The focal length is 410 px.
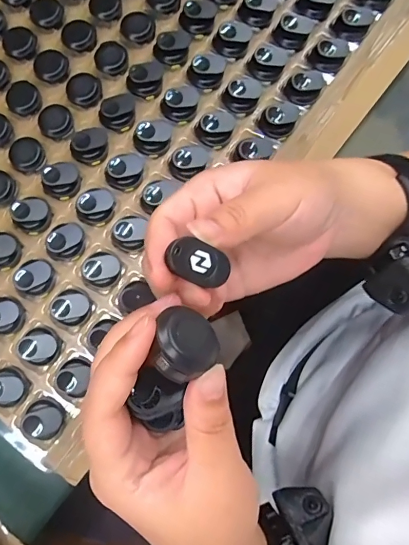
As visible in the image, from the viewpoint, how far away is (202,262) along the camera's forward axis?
0.598ft

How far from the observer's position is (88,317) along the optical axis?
0.301 meters

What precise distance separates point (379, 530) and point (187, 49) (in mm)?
355

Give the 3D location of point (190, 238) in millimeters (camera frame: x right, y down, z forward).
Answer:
(-9, -16, 181)

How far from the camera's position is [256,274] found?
254 mm

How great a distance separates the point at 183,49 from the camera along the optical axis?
0.341 metres

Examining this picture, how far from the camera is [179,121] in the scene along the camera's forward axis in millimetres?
339

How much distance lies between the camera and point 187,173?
1.083 ft

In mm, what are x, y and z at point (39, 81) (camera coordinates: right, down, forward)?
(-144, -164, 323)

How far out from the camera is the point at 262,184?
0.217 meters

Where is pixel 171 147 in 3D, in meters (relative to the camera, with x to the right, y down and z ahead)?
(-0.032, -0.104, 0.335)

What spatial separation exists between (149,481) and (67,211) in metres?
0.211

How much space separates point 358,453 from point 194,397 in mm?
147

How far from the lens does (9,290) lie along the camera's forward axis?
29.5 cm

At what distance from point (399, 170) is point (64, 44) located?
27.7cm

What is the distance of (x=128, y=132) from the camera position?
32.9cm
